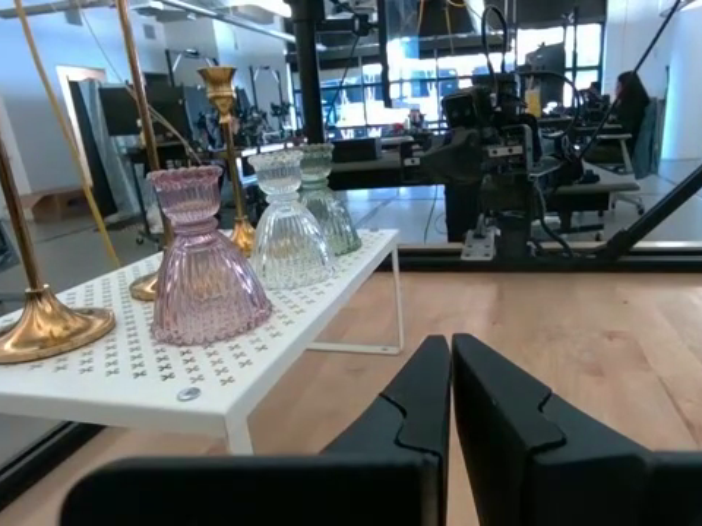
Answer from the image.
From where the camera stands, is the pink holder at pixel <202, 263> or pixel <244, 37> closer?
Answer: the pink holder at pixel <202, 263>
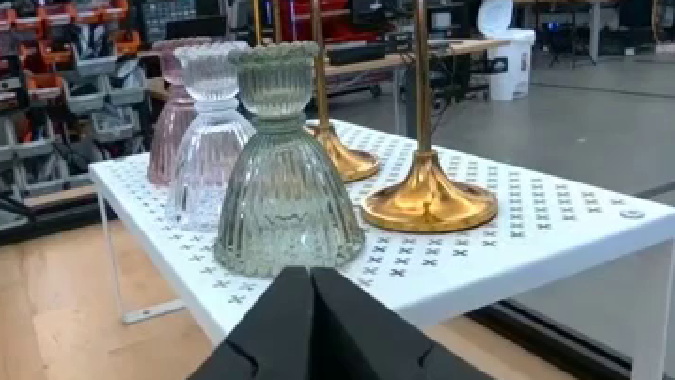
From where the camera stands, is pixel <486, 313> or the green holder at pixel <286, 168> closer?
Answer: the green holder at pixel <286, 168>
